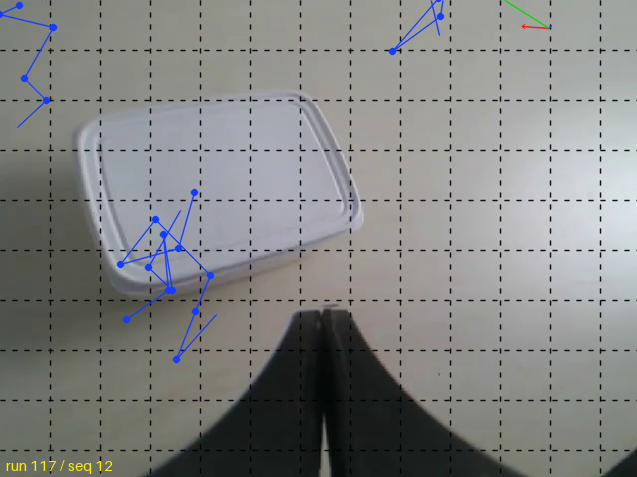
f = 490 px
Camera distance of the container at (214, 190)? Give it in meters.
0.341 m

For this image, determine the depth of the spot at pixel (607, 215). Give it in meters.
0.534 m

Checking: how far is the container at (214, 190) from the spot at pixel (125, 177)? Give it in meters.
0.058 m

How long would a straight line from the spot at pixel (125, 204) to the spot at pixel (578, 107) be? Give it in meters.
0.533 m

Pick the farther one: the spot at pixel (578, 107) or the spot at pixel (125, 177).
the spot at pixel (578, 107)

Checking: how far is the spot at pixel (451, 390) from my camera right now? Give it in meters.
0.401 m

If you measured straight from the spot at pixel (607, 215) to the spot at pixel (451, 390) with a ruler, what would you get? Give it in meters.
0.282 m

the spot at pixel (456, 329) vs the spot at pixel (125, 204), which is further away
the spot at pixel (456, 329)

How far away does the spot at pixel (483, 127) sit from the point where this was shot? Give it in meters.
0.534 m

